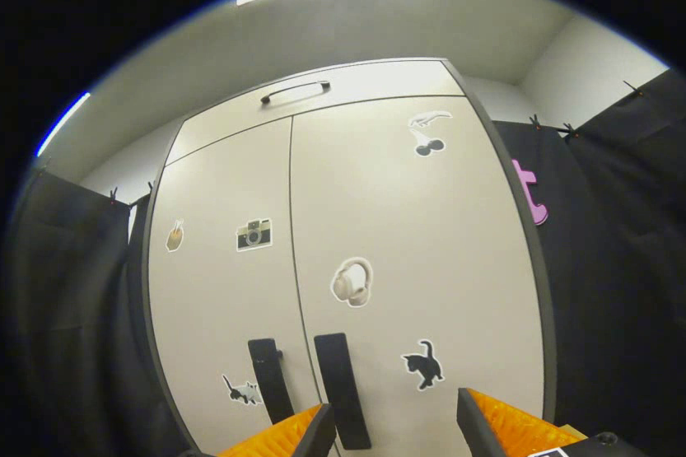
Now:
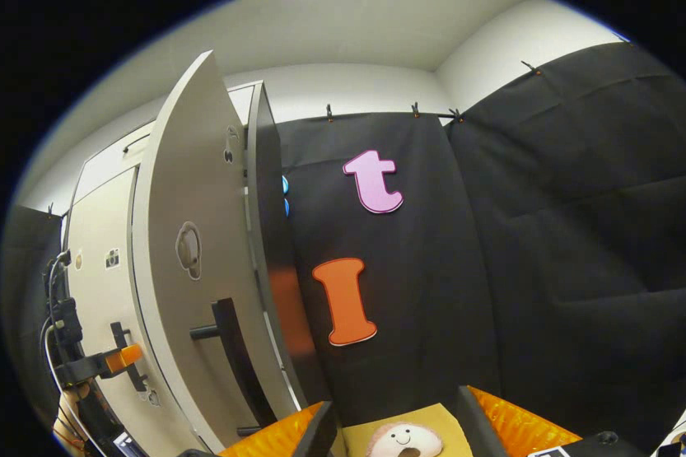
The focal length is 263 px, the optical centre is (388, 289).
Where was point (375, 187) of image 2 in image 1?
hidden
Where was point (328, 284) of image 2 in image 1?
hidden
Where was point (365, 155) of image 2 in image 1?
hidden
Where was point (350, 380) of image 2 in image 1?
hidden
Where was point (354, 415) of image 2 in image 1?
hidden
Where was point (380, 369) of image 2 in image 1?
hidden
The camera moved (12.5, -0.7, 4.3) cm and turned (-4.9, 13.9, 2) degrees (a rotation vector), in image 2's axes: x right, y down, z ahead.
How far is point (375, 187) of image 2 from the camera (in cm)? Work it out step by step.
Same point in image 1: hidden, so can't triangulate
Depth ≈ 85.1 cm
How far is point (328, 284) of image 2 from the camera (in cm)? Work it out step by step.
Same point in image 1: hidden, so can't triangulate
Depth ≈ 79.0 cm
